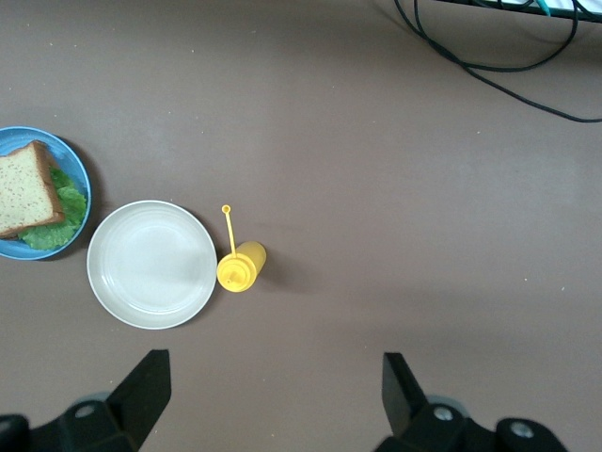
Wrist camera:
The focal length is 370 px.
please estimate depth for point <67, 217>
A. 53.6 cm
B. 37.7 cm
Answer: A.
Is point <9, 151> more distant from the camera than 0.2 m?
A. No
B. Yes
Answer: B.
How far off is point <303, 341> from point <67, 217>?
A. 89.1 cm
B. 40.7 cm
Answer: B.
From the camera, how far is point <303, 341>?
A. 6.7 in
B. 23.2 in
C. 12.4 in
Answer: B.
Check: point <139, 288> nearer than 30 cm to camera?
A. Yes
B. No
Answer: B.
